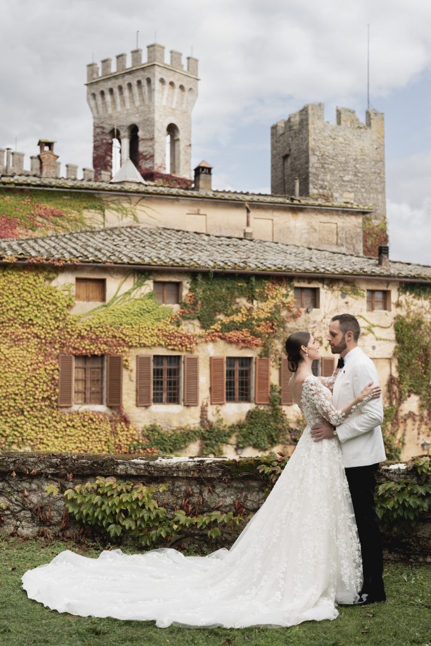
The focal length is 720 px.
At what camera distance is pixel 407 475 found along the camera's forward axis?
5.89 metres

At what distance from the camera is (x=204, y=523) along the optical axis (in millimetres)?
6102

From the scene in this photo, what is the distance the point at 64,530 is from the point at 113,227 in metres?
16.9

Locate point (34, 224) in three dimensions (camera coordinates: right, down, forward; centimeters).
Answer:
(-561, -304, 2231)

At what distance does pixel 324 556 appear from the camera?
16.5 feet

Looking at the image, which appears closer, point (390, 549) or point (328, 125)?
point (390, 549)

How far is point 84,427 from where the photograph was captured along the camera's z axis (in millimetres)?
17453

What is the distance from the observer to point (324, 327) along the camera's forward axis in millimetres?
20125

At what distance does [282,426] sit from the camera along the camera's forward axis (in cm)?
1927

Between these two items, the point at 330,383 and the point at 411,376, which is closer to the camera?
the point at 330,383

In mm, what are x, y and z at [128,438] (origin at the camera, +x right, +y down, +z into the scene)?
(-2143, 2850, 17719)

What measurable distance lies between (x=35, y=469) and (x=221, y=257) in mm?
13702

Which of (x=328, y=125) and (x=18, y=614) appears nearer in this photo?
(x=18, y=614)

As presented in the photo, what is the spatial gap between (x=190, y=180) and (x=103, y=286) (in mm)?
27267

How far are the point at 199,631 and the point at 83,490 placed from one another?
2.14 m

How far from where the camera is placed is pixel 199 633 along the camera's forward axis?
178 inches

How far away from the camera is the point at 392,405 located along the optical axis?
68.0 feet

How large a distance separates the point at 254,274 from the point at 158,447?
5.24 metres

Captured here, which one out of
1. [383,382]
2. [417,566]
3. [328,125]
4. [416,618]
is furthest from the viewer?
[328,125]

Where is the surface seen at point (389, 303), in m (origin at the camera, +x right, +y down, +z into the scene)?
(5.08, -0.56, 21.06)

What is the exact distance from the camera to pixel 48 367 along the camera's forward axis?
17406 millimetres

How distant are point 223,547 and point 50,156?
2368cm

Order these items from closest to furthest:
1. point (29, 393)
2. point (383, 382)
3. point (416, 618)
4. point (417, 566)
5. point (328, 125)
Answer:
point (416, 618), point (417, 566), point (29, 393), point (383, 382), point (328, 125)
